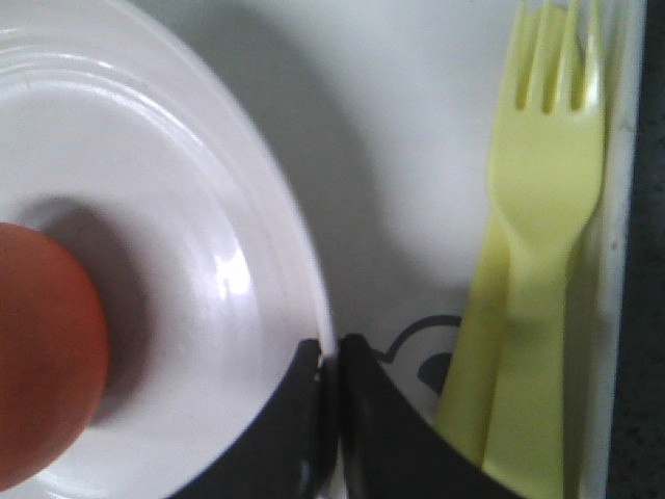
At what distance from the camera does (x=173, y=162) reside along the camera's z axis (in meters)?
0.15

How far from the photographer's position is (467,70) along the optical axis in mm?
138

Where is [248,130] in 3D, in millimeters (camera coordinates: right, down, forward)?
(-22, -30, 142)

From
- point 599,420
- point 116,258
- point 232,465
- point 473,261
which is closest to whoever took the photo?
point 232,465

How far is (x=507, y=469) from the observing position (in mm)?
120

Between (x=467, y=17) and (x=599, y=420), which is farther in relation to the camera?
(x=467, y=17)

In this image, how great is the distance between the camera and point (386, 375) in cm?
9.3

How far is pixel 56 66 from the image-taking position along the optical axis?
151 mm

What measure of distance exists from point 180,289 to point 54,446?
0.166ft

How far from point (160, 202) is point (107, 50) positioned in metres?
0.04

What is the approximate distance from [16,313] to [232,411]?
62mm

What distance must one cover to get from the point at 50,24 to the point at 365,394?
134 mm

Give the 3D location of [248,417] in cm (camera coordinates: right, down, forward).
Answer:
(-2.3, 5.2, 14.8)

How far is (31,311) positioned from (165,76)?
0.07 meters

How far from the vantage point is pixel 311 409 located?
8.3 cm

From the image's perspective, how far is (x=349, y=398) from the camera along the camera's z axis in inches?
3.52

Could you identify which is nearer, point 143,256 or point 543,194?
point 543,194

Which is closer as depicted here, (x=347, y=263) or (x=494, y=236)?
(x=494, y=236)

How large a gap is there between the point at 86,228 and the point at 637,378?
155 millimetres

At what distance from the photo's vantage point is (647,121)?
12.5 centimetres

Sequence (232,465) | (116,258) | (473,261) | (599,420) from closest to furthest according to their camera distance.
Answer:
1. (232,465)
2. (599,420)
3. (473,261)
4. (116,258)

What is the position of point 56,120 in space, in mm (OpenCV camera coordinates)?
(-82, -35, 155)

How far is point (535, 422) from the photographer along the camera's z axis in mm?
118
